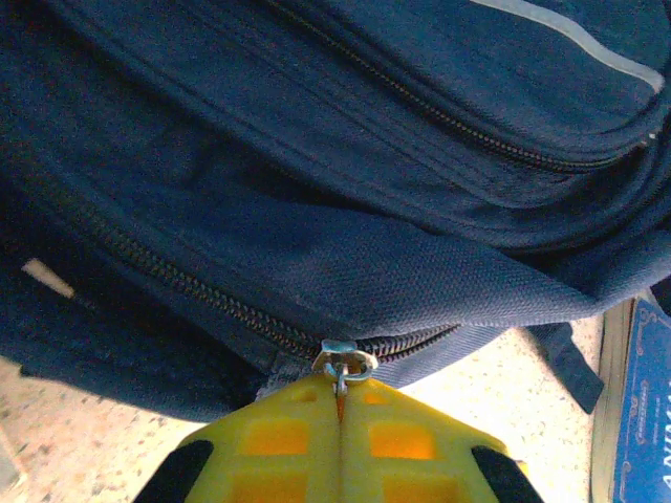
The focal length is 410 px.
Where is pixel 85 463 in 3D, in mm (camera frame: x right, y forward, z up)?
(-86, 139, -74)

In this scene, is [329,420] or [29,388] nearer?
[329,420]

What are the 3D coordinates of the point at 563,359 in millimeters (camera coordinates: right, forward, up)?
(141, 250, -67)

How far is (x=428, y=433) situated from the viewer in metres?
0.068

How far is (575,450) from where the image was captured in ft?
0.783

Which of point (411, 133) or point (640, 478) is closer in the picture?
point (411, 133)

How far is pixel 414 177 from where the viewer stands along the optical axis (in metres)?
0.121

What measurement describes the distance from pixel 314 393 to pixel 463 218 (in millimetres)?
69

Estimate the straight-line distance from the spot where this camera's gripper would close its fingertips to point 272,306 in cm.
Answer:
2.8

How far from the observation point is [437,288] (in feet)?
0.312

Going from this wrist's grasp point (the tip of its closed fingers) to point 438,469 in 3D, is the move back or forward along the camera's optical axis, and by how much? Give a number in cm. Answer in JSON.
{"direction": "back", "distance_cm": 3.5}

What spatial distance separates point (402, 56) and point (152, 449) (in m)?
0.156

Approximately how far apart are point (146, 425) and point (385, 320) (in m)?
0.111

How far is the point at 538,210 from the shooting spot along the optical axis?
0.127 metres

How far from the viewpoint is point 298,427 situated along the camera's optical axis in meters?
0.071

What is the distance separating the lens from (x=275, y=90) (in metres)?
0.114

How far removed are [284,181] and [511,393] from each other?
18.7cm

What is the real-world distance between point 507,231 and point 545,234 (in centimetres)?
1.2

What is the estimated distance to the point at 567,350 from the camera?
253 mm

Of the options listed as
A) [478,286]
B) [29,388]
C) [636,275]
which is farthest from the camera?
[29,388]

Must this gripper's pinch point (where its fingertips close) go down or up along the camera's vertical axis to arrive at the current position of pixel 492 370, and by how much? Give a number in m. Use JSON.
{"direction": "down", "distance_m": 0.033}

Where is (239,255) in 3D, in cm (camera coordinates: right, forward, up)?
(-2.4, 10.1, -0.1)

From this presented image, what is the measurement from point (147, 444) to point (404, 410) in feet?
0.389

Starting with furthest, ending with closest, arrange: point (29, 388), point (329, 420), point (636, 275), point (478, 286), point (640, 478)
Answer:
point (640, 478)
point (29, 388)
point (636, 275)
point (478, 286)
point (329, 420)

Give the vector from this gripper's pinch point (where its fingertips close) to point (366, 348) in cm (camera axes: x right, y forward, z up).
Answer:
(0.6, 0.4, 1.1)

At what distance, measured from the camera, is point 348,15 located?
10.6 centimetres

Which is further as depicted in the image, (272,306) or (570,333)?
(570,333)
